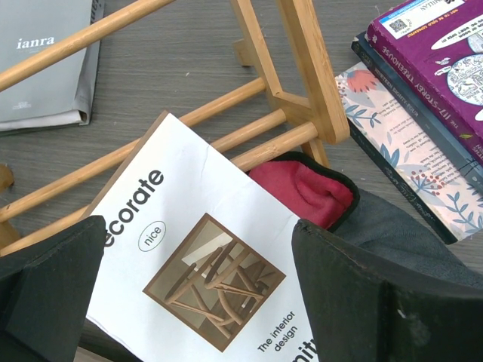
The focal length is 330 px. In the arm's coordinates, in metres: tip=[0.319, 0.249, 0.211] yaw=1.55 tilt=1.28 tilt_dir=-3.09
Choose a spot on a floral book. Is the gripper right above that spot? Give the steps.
Floral book: pixel (456, 211)
Going straight down, the gripper lands at: (228, 260)
Gap right in the picture ≈ 0.193 m
Gap up in the picture ≈ 0.047 m
Picture right, in the arm's axes = (cos(yaw), sin(yaw)) = (cos(1.55), sin(1.55)) = (0.021, 1.000)
Picture up, in the arm's axes = (-sin(yaw), cos(yaw)) = (-1.000, 0.021)
Move = gap right * picture right + gap up * picture up = 0.193 * (0.021, 1.000) + 0.047 * (-1.000, 0.021) = (-0.043, 0.194) m
New position = tip + move = (0.319, 0.249) + (-0.043, 0.194) = (0.276, 0.443) m
Length of the move = sqrt((-0.043)^2 + 0.194^2) = 0.199 m
Lined up (within 0.02 m)? 0.199 >= 0.02, so no
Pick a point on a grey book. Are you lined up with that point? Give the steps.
Grey book: pixel (47, 102)
Going straight down, the gripper lands at: (228, 260)
Gap right in the picture ≈ -0.231 m
Gap up in the picture ≈ 0.215 m
Picture right, in the arm's axes = (cos(yaw), sin(yaw)) = (cos(1.55), sin(1.55)) = (0.021, 1.000)
Picture up, in the arm's axes = (-sin(yaw), cos(yaw)) = (-1.000, 0.021)
Move = gap right * picture right + gap up * picture up = -0.231 * (0.021, 1.000) + 0.215 * (-1.000, 0.021) = (-0.220, -0.226) m
New position = tip + move = (0.319, 0.249) + (-0.220, -0.226) = (0.099, 0.023) m
Length of the move = sqrt((-0.220)^2 + (-0.226)^2) = 0.315 m
Lined up (within 0.02 m)? 0.315 >= 0.02, so no
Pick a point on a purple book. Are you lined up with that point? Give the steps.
Purple book: pixel (450, 41)
Going straight down, the gripper lands at: (228, 260)
Gap right in the picture ≈ 0.205 m
Gap up in the picture ≈ 0.191 m
Picture right, in the arm's axes = (cos(yaw), sin(yaw)) = (cos(1.55), sin(1.55)) = (0.021, 1.000)
Picture up, in the arm's axes = (-sin(yaw), cos(yaw)) = (-1.000, 0.021)
Move = gap right * picture right + gap up * picture up = 0.205 * (0.021, 1.000) + 0.191 * (-1.000, 0.021) = (-0.187, 0.209) m
New position = tip + move = (0.319, 0.249) + (-0.187, 0.209) = (0.132, 0.458) m
Length of the move = sqrt((-0.187)^2 + 0.209^2) = 0.280 m
Lined up (within 0.02 m)? 0.280 >= 0.02, so no
